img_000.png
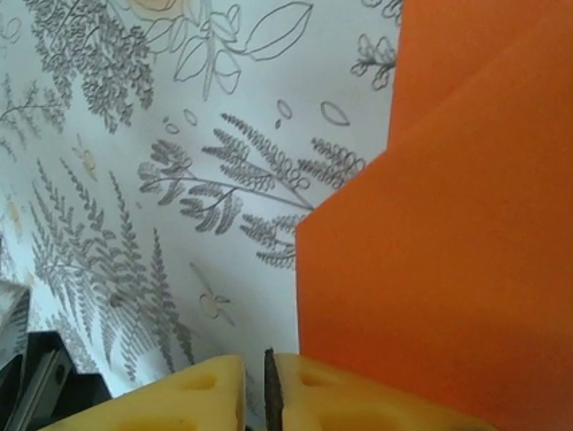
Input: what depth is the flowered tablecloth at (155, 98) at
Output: 14.2 cm
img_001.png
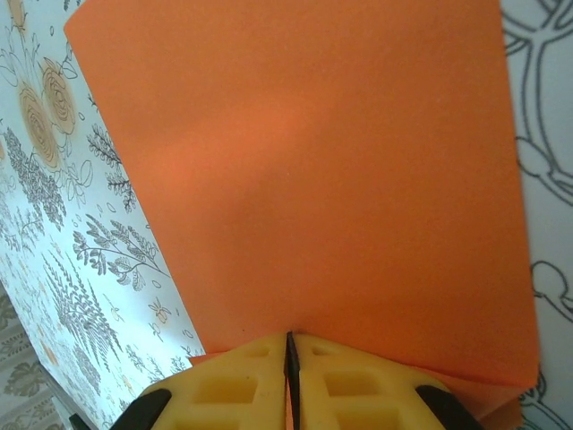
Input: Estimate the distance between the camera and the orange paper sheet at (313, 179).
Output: 7.0 cm
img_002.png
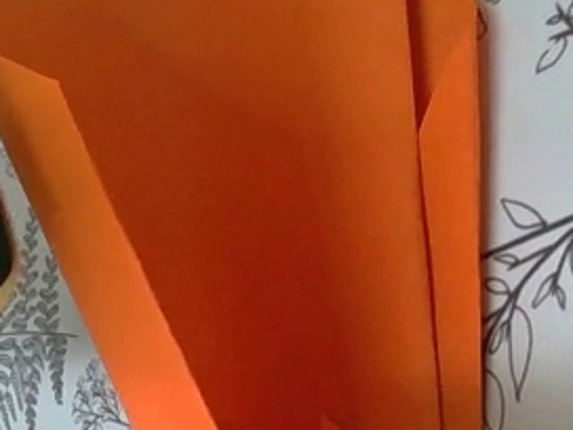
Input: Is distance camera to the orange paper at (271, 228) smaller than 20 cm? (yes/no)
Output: Yes
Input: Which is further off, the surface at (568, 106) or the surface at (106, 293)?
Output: The surface at (106, 293)
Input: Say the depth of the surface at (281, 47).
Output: 11.2 cm
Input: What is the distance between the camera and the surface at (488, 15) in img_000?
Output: 6.9 cm
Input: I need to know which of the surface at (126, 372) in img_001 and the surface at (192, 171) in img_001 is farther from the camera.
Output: The surface at (126, 372) in img_001
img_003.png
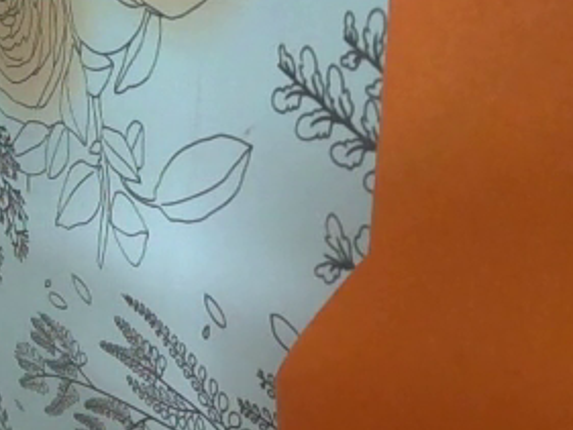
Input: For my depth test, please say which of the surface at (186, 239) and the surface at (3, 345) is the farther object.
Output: The surface at (3, 345)
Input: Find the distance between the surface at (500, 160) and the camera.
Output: 6.1 cm
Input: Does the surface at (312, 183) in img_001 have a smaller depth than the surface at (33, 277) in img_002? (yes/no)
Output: Yes
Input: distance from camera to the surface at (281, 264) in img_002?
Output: 10.2 cm
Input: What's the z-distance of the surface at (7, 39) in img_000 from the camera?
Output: 20.8 cm
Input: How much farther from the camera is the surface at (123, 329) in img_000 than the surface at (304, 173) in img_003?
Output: 14.0 cm
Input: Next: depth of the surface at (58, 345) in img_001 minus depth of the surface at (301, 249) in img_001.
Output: 30.5 cm
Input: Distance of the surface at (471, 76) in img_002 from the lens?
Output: 9.2 cm
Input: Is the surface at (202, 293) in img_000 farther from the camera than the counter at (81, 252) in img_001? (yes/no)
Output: No
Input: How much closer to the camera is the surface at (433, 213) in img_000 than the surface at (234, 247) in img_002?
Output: 3.8 cm
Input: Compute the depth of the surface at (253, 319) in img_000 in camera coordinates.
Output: 14.4 cm
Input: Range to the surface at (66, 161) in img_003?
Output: 11.4 cm
